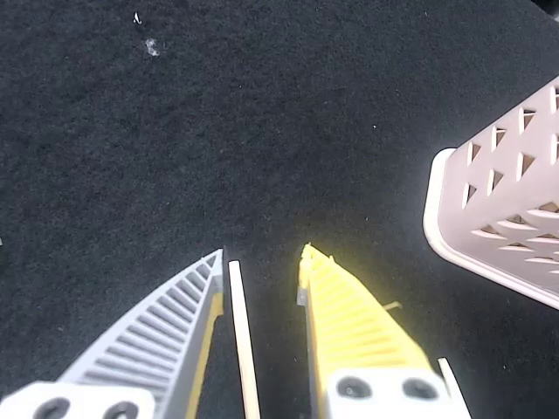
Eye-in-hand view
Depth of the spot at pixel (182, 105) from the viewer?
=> About 21.1 cm.
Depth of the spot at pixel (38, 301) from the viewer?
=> About 15.8 cm.
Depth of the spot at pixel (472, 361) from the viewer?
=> About 19.7 cm.
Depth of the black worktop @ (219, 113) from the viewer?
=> About 21.5 cm.
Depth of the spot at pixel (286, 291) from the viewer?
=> About 18.5 cm.
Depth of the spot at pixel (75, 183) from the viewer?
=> About 18.0 cm.
